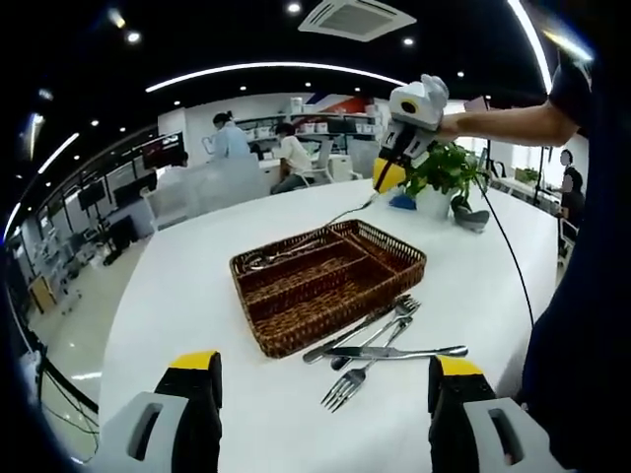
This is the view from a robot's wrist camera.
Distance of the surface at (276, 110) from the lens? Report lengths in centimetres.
361.2 centimetres
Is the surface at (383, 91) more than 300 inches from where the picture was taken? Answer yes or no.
no
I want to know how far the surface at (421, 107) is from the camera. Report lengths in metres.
0.209 metres
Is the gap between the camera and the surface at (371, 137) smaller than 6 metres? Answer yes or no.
yes
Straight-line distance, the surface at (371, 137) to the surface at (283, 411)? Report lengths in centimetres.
543.3 centimetres
